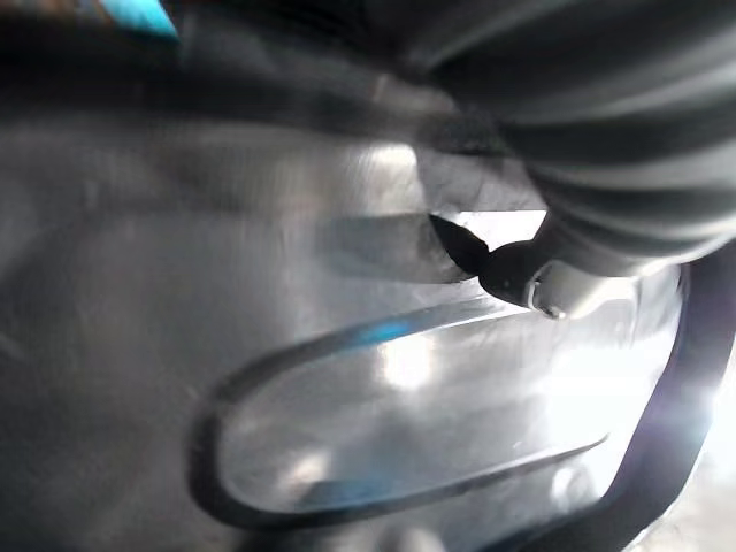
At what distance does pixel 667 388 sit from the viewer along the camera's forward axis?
8.72 inches

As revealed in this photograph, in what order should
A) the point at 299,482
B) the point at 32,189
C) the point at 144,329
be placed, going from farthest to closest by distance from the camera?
the point at 299,482 > the point at 144,329 > the point at 32,189

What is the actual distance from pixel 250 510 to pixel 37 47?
0.460 ft

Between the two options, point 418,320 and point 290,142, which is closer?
point 290,142

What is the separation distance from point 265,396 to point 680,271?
22.2 cm

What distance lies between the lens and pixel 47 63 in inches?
2.96

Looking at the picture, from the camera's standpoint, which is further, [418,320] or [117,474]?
[418,320]

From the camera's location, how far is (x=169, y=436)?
9.9cm

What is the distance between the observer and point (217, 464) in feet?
0.341

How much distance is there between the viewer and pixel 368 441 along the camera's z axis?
0.141 m

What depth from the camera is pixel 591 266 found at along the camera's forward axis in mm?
72

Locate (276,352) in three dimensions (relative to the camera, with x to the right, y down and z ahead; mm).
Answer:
(-36, 23, 122)

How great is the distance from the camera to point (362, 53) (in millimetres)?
77

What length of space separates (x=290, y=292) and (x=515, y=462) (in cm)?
15.4

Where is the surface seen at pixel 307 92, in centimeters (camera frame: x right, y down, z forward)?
(-1.9, -5.3, 9.4)

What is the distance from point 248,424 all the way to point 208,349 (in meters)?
0.028

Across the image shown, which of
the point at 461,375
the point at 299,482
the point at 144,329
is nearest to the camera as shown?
the point at 144,329

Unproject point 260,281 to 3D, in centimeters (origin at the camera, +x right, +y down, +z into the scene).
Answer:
(-3.9, -0.2, 11.5)

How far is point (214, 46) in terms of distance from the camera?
0.272ft

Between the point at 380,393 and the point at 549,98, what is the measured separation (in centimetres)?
11.9

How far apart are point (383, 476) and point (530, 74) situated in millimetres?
154

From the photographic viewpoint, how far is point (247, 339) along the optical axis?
4.65 inches
